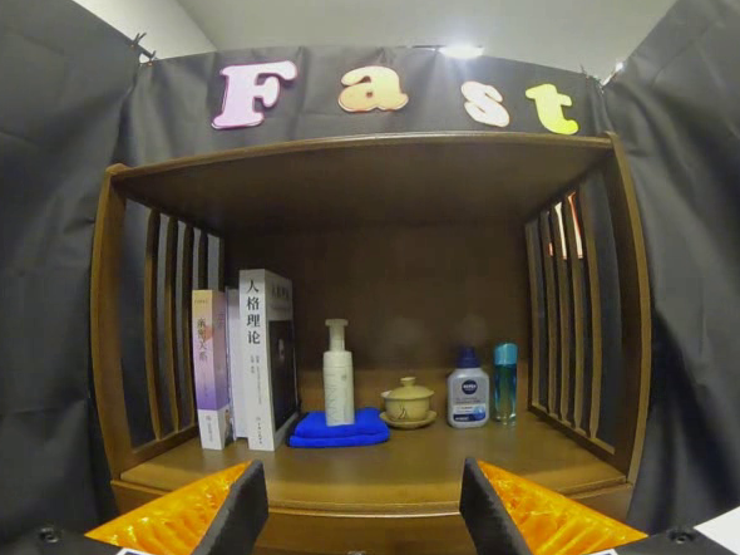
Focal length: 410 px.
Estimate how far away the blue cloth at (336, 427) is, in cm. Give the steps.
Real size ≈ 12.5 cm
Edge pixels: (293, 430), (387, 425)
Size in the image = √((387 − 293)² + (430 − 425)²) = 94 px
Depth = focal length × real size / size in the image = 410 × 12.5 / 94 = 54.5 cm
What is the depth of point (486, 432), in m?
0.55
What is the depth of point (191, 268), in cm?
55.8
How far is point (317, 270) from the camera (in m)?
0.70
